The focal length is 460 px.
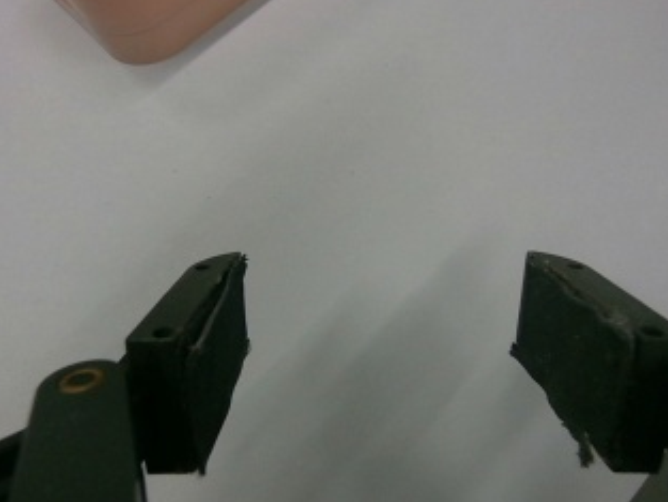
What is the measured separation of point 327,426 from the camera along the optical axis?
0.397 feet

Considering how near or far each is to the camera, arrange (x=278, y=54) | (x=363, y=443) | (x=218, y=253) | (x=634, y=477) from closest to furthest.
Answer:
1. (x=634, y=477)
2. (x=363, y=443)
3. (x=218, y=253)
4. (x=278, y=54)

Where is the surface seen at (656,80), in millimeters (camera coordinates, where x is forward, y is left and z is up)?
(146, -105, 55)

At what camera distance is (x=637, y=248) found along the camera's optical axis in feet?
0.419

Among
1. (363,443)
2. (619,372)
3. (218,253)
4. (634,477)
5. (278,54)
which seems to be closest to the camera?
(619,372)

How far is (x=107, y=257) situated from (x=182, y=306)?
84 mm

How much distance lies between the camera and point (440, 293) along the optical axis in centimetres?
13.0

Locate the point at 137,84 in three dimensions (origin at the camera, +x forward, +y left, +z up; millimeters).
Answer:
(172, 73, 62)

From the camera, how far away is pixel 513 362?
12.1cm

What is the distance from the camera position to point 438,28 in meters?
0.164

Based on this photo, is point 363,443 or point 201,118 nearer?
point 363,443

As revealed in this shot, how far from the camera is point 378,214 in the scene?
14.1cm

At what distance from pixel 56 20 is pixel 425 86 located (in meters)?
0.154

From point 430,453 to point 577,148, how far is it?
10.0 cm

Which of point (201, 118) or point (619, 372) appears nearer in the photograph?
point (619, 372)

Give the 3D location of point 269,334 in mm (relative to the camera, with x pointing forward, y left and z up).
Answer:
(132, 18, -24)

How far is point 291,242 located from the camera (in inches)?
5.55

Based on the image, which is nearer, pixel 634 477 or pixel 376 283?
pixel 634 477

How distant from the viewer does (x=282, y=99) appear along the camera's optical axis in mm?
161

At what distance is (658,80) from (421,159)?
0.268ft

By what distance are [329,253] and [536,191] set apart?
0.065 metres

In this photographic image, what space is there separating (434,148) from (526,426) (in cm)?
8.5

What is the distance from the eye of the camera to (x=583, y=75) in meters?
0.150
